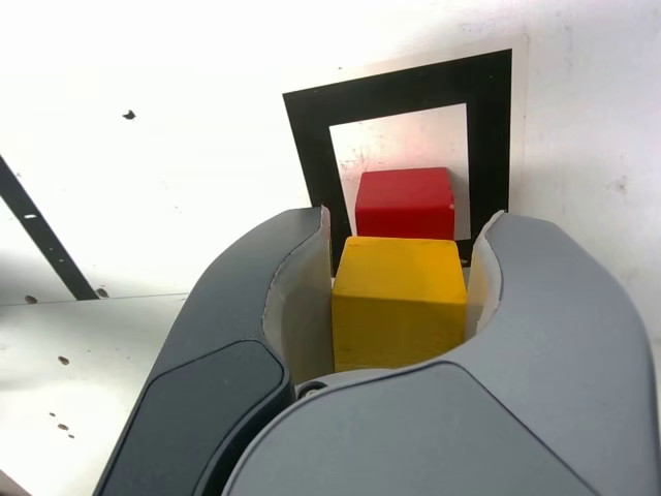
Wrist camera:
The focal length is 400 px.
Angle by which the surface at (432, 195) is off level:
89°
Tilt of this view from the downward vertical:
35°
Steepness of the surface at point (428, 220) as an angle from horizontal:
3°
